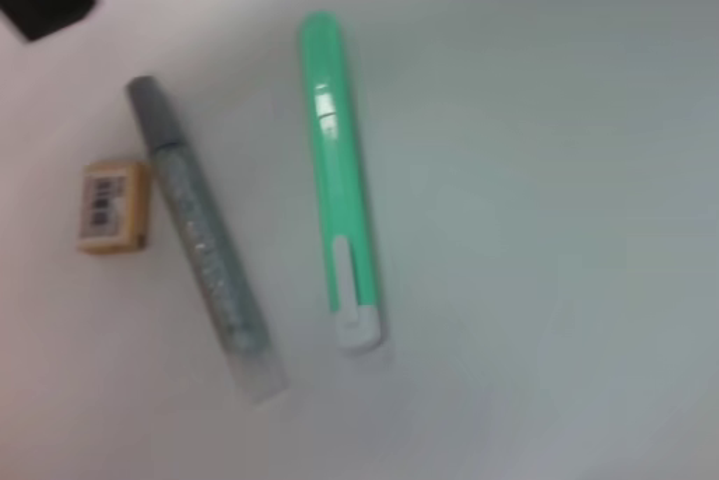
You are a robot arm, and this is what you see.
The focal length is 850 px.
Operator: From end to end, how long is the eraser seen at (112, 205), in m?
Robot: 0.034
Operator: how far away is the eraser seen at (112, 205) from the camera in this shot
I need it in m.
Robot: 0.310
